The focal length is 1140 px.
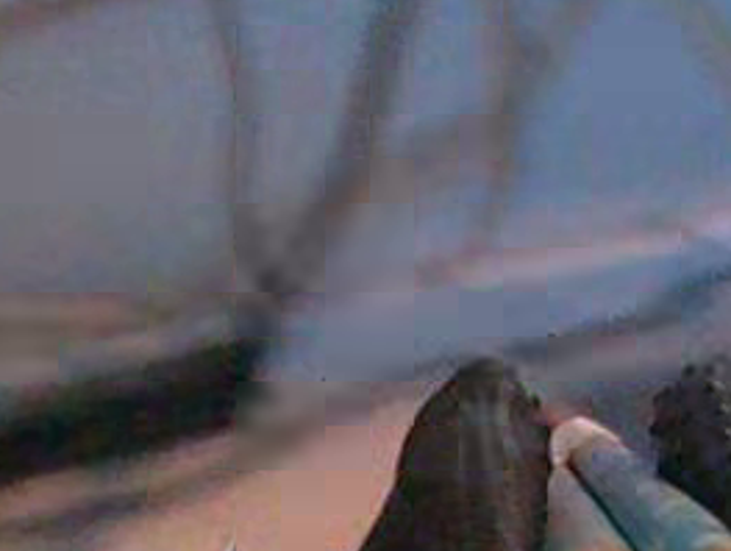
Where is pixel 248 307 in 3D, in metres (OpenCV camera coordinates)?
(-0.052, 0.015, 0.519)

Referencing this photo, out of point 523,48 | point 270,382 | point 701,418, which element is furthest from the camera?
point 270,382

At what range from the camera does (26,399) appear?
56.8 cm

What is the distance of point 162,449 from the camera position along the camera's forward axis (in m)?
0.497

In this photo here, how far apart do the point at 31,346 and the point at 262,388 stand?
13.0cm

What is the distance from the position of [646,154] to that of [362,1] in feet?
0.417

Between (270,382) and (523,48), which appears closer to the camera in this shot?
(523,48)

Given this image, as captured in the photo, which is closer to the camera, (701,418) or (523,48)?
(701,418)

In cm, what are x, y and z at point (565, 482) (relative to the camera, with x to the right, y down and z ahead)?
(1.5, 1.6, 8.4)

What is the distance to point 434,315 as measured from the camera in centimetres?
49.1

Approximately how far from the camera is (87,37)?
1.640 feet

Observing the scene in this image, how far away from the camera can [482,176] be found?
0.465 m

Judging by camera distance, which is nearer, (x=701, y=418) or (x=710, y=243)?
(x=701, y=418)

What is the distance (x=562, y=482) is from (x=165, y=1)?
42.8cm

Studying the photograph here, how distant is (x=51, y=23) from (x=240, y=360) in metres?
0.164

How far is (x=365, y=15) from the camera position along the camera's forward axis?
45.3 centimetres

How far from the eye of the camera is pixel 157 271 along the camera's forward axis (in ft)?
1.737

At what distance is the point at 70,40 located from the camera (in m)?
0.503

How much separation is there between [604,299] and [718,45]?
0.367 feet

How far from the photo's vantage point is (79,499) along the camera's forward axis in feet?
1.595

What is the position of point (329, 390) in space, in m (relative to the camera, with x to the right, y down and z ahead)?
(-0.016, 0.052, 0.506)

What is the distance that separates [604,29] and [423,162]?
0.093m

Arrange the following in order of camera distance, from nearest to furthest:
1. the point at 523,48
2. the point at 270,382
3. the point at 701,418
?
the point at 701,418, the point at 523,48, the point at 270,382
